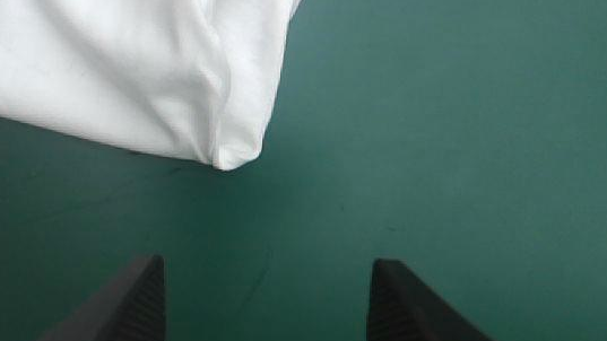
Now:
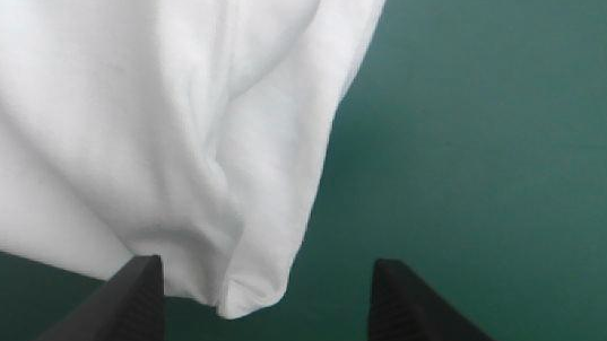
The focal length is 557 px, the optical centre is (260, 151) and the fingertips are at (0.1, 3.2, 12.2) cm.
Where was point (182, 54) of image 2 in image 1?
out of view
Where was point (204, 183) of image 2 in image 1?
[206, 38]
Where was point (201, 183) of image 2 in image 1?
[205, 38]
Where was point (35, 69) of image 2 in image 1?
out of view
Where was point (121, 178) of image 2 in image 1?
[146, 46]
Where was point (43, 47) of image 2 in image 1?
out of view
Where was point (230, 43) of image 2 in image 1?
out of view
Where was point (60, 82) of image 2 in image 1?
out of view
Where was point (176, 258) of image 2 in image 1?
[184, 115]
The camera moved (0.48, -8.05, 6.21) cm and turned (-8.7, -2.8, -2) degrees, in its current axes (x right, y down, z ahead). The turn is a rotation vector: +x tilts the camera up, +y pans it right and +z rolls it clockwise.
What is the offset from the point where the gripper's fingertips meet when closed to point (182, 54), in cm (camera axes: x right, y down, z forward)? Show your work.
Match in image 1: out of view, so can't triangulate
Depth by eye ≈ 12.9 cm
Right of the camera = (x − centre x) × depth ÷ focal length = (182 − 260) × 12.9 ÷ 557 = -1.8 cm
Down from the camera = (y − centre y) × depth ÷ focal length = (54 − 151) × 12.9 ÷ 557 = -2.2 cm
From the fingertips = (right, down, depth) − fingertips = (-1.8, -2.2, 12.9) − (0.1, 3.2, 12.2) = (-1.9, -5.4, 0.7) cm
Between the fingers? no
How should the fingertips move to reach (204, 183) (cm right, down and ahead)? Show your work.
Match in image 1: (206, 38)
Lens distortion: small
Corrected for the turn = (206, 38) rotated by (8.7, 2.8, 2) degrees = (237, -54)
Shift in y = -54 − 183 = -237 px
Pixels from centre = -54 − 151 = -205 px
Depth = (focal length × move down − pixels from centre × move ahead) ÷ shift = (557 × (-8.05) − (-205) × 6.21) ÷ (-237) = (-4483.85 − (-1273.05)) ÷ (-237) = -3210.8 ÷ (-237) = 13.5 cm
Right of the camera = (x − centre x) × depth ÷ focal length = (204 − 260) × 13.5 ÷ 557 = -1.4 cm
Down from the camera = (y − centre y) × depth ÷ focal length = (183 − 151) × 13.5 ÷ 557 = 0.8 cm
From the fingertips = (right, down, depth) − fingertips = (-1.4, 0.8, 13.5) − (0.1, 3.2, 12.2) = (-1.5, -2.4, 1.3) cm
Between the fingers? no
